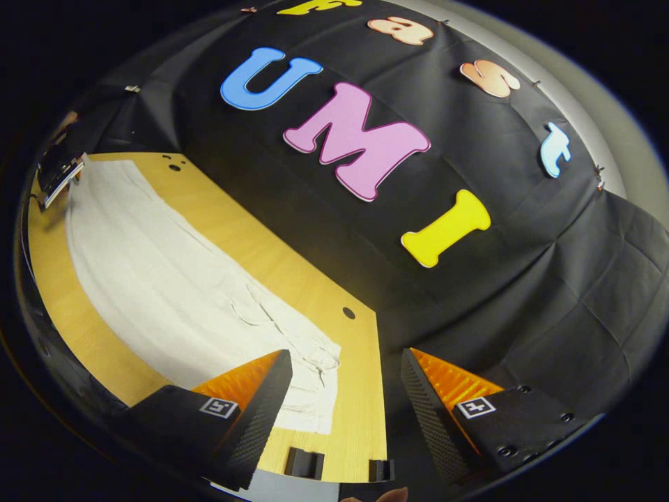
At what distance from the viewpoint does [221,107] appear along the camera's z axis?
1.808 feet

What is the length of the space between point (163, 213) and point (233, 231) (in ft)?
0.74

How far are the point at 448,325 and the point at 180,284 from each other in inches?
36.78

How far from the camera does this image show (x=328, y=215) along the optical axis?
0.70 meters

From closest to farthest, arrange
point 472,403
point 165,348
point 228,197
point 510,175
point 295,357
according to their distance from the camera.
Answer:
point 472,403 → point 165,348 → point 295,357 → point 510,175 → point 228,197

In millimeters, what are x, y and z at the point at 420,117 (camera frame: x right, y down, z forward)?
(248, -450, 512)

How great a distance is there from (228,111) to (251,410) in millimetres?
867

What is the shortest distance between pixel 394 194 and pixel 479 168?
0.997ft

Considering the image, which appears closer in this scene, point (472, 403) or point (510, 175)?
point (472, 403)

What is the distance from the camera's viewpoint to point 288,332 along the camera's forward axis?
44.0 cm

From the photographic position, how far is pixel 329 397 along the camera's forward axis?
34.6cm

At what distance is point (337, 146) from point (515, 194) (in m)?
0.62

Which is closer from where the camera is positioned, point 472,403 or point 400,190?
point 472,403

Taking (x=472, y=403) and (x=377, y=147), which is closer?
(x=472, y=403)

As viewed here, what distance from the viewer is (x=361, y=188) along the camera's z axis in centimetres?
63.8

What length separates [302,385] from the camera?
33.4 centimetres

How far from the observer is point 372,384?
0.45 m

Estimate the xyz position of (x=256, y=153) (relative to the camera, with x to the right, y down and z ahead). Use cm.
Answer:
(-26.0, -37.0, 64.6)

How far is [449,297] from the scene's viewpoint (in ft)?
2.46

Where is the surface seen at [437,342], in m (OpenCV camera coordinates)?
(0.432, 0.435, 0.790)

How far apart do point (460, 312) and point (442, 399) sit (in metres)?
0.86

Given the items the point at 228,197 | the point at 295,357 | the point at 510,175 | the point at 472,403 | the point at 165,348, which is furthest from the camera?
the point at 228,197

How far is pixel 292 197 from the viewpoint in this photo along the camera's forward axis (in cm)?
70.2
